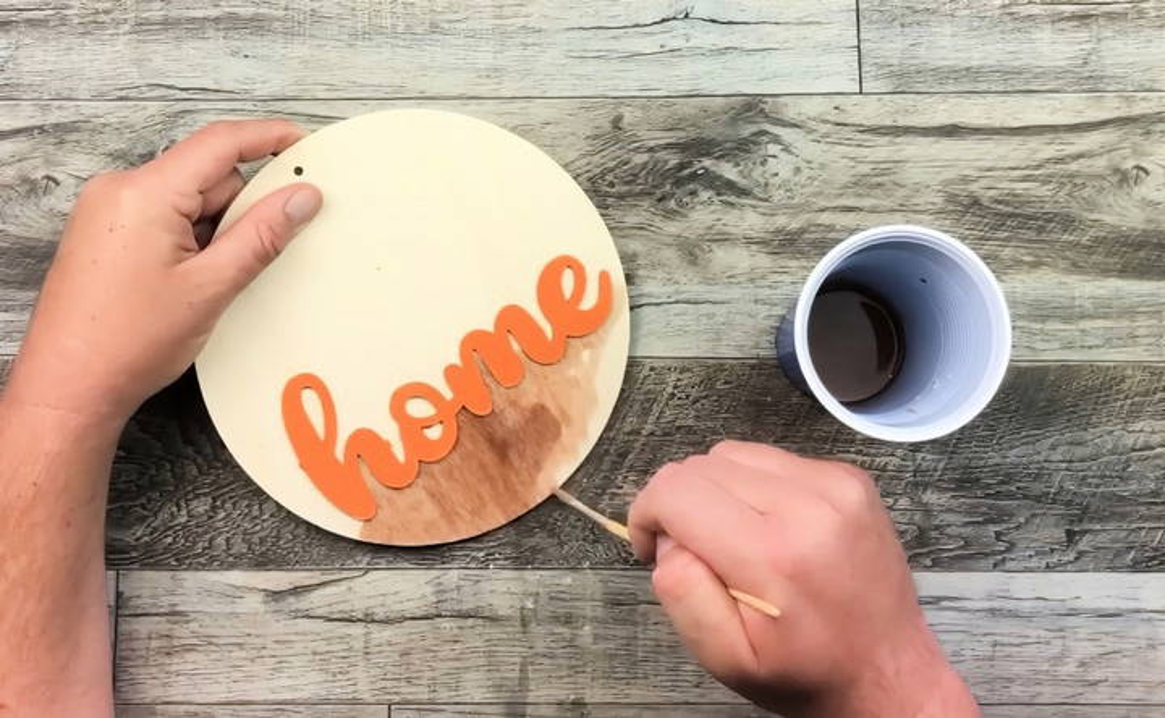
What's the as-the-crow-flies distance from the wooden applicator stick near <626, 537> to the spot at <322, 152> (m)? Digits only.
0.251
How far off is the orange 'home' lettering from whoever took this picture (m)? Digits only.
0.726
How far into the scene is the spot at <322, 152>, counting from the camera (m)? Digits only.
0.732
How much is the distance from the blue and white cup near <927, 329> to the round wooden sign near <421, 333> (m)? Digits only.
0.251
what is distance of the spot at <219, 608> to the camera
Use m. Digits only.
0.730
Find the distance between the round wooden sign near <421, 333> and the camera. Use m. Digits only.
0.729
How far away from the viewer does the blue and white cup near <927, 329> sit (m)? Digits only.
0.684
